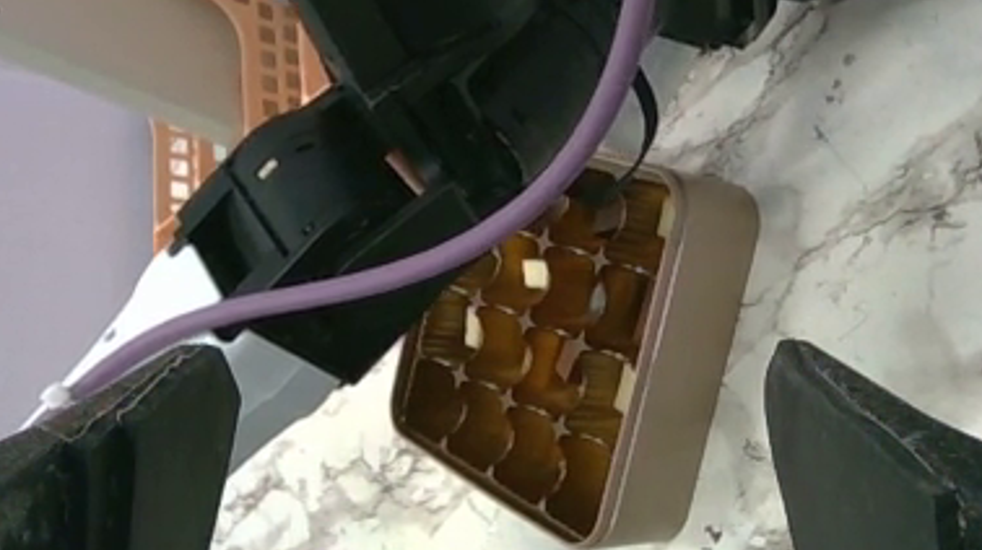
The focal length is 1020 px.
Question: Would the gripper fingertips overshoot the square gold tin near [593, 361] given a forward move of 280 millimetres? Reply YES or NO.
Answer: YES

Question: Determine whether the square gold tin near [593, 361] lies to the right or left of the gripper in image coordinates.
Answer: right

